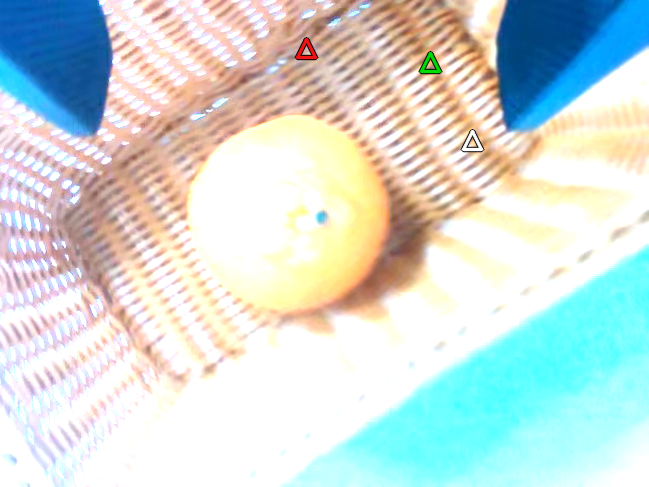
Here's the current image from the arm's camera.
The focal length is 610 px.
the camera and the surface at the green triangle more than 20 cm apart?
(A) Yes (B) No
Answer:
A
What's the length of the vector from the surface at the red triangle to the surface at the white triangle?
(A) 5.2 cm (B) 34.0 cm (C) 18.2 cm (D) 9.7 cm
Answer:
D
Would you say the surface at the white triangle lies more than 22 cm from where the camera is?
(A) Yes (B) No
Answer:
A
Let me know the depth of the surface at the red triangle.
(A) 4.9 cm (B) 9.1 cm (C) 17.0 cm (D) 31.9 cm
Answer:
D
